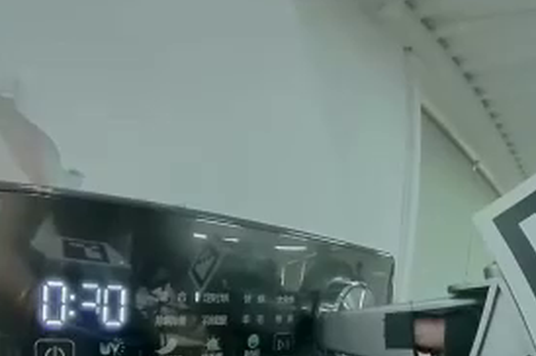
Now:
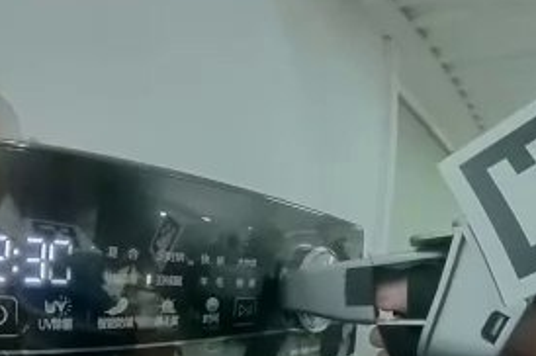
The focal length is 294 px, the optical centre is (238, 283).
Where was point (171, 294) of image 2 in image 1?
[216, 332]
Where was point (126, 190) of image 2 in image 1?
[168, 233]
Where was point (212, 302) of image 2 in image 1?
[253, 338]
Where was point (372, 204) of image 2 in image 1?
[397, 220]
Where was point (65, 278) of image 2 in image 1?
[118, 321]
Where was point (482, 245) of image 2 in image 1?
[515, 296]
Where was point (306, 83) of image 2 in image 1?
[328, 99]
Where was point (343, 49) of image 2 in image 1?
[364, 64]
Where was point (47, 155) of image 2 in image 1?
[95, 204]
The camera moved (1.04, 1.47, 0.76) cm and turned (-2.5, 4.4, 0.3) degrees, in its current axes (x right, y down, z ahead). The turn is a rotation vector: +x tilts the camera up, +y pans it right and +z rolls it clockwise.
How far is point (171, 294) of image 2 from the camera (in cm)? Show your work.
Match in image 1: (216, 332)
Lens distortion: small
With the camera's turn undone = (216, 332) rotated by (2.5, -4.4, -0.3) degrees = (194, 319)
Disparity in y = 319 - 294 = 25 px
Pixels from centre = 319 - 283 = 36 px
Depth = (focal length · move down - pixels from centre · move ahead) / disparity = (294 · 1.47 - 36 · 0.76) / 25 = (432.18 - 27.36) / 25 = 404.82 / 25 = 16.2 cm
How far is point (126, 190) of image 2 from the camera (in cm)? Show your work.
Match in image 1: (168, 233)
Lens distortion: too large to triangulate
Depth ≈ 13.4 cm
